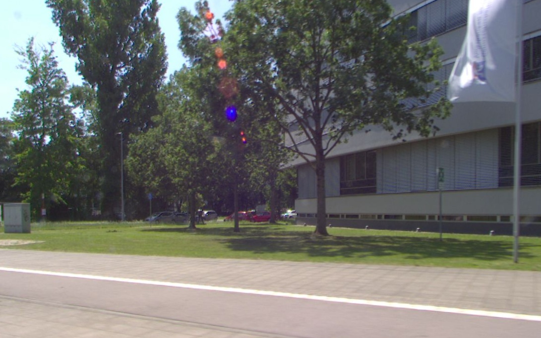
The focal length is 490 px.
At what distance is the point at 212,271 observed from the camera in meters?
9.64

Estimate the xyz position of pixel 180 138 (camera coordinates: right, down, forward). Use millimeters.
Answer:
(-5713, -1812, 30980)

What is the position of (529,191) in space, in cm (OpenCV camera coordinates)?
(1113, 94, 2114)

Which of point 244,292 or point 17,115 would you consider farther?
point 17,115

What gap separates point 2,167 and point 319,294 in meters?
70.4

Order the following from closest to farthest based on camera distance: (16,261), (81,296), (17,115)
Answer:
(81,296) < (16,261) < (17,115)

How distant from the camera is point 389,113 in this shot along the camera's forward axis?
1951cm

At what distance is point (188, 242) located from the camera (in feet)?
54.6

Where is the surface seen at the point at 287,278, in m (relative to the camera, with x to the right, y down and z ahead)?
(0.30, 1.87, 8.49)

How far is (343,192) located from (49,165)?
130ft

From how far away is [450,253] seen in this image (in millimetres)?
12330

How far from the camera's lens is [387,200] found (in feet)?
94.5

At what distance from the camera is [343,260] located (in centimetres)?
1070

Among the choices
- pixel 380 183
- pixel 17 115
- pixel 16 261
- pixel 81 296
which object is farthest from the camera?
pixel 17 115

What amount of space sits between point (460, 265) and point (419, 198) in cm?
1740

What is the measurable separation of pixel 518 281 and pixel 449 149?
1812 centimetres

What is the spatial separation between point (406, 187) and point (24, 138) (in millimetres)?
49459

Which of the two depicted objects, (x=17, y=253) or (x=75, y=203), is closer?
(x=17, y=253)

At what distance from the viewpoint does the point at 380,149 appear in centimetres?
2965

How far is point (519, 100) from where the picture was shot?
10.2m

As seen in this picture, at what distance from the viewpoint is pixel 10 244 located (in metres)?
17.3

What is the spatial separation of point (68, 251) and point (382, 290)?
10660 mm
